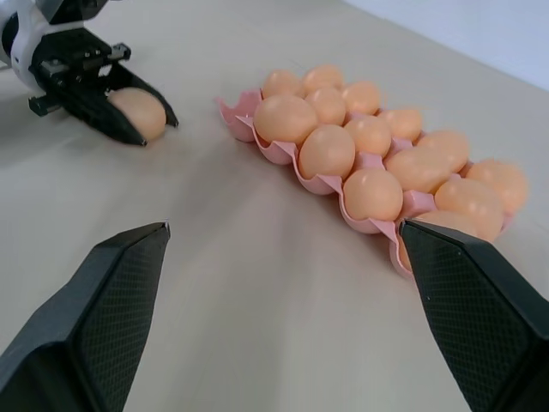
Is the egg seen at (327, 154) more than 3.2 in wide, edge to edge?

No.

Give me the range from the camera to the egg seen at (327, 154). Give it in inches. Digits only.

9.6

